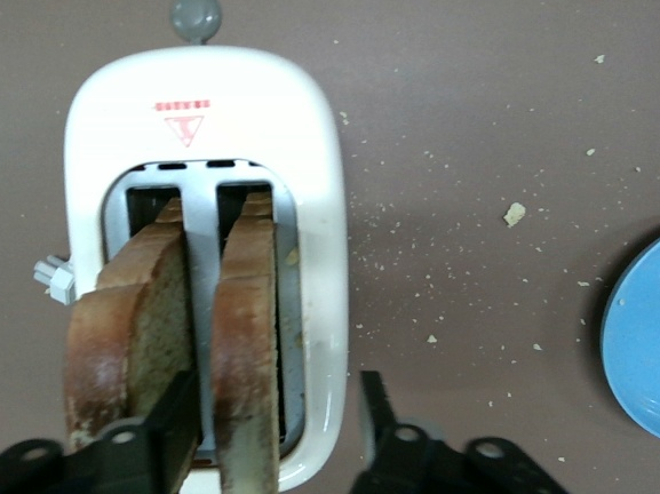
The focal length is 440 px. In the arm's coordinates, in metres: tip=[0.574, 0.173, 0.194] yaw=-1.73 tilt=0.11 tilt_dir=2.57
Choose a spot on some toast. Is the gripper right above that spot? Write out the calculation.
Toast: pixel (248, 347)
Spot straight below the gripper: (277, 392)
Offset right in the image ≈ -0.005 m
Offset up in the image ≈ 0.031 m
Image right, in the arm's axes = (cos(yaw), sin(yaw)) = (cos(-1.73), sin(-1.73)) = (-0.159, -0.987)
Image up, in the arm's axes = (-sin(yaw), cos(yaw)) = (0.987, -0.159)
Move = offset right * image right + offset up * image up = -0.005 * (-0.159, -0.987) + 0.031 * (0.987, -0.159) = (0.031, 0.000) m
Target = tip + move = (0.574, 0.173) + (0.031, 0.000) = (0.605, 0.173) m
Distance to move = sqrt(0.031^2 + 0.000^2) = 0.031 m
Lined up (within 0.02 m)? 0.031 >= 0.02, so no
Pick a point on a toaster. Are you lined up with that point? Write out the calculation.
Toaster: pixel (320, 231)
Spot straight below the gripper: (277, 392)
Offset right in the image ≈ 0.016 m
Offset up in the image ≈ 0.051 m
Image right, in the arm's axes = (cos(yaw), sin(yaw)) = (cos(-1.73), sin(-1.73)) = (-0.159, -0.987)
Image up, in the arm's axes = (-sin(yaw), cos(yaw)) = (0.987, -0.159)
Move = offset right * image right + offset up * image up = 0.016 * (-0.159, -0.987) + 0.051 * (0.987, -0.159) = (0.048, -0.024) m
Target = tip + move = (0.574, 0.173) + (0.048, -0.024) = (0.622, 0.149) m
Distance to move = sqrt(0.048^2 + (-0.024)^2) = 0.054 m
Lined up (within 0.02 m)? 0.054 >= 0.02, so no
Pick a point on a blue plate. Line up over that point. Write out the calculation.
Blue plate: pixel (643, 349)
Spot straight below the gripper: (277, 392)
Offset right in the image ≈ 0.279 m
Offset up in the image ≈ -0.083 m (as if seen from straight overhead; perspective puts the point's pixel above the landing spot)
Image right, in the arm's axes = (cos(yaw), sin(yaw)) = (cos(-1.73), sin(-1.73)) = (-0.159, -0.987)
Image up, in the arm's axes = (-sin(yaw), cos(yaw)) = (0.987, -0.159)
Move = offset right * image right + offset up * image up = 0.279 * (-0.159, -0.987) + (-0.083) * (0.987, -0.159) = (-0.126, -0.262) m
Target = tip + move = (0.574, 0.173) + (-0.126, -0.262) = (0.448, -0.089) m
Distance to move = sqrt((-0.126)^2 + (-0.262)^2) = 0.291 m
Lined up to begin with (within 0.02 m)? 0.291 >= 0.02, so no
